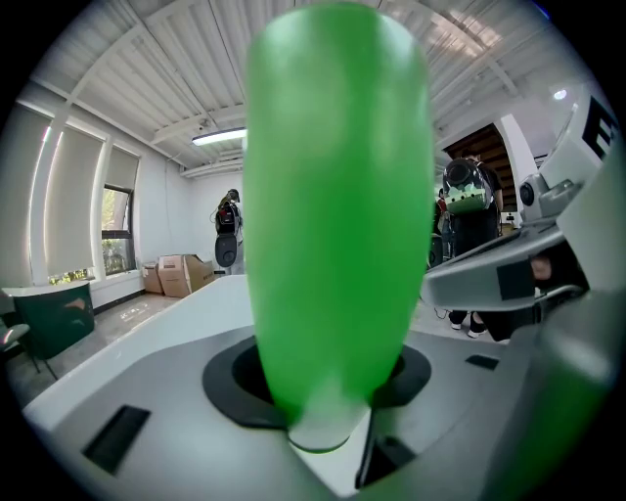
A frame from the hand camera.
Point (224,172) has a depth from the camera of 9.8 ft.
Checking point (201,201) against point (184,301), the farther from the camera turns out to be point (201,201).
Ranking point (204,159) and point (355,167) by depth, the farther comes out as point (204,159).
